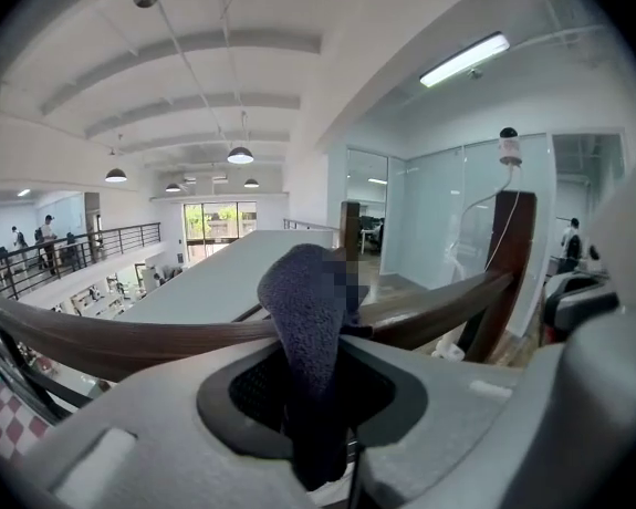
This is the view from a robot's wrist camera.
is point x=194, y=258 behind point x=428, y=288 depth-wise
Yes
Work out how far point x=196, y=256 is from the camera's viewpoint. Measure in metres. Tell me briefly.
It's about 5.59 metres away.
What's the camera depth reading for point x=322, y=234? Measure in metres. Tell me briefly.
1.75 metres from the camera.
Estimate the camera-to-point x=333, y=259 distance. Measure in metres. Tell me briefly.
Looks like 0.11 metres.
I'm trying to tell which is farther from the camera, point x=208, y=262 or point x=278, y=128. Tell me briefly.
Point x=278, y=128 lies farther out.
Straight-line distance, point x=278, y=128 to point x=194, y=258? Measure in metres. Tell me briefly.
~5.44 metres
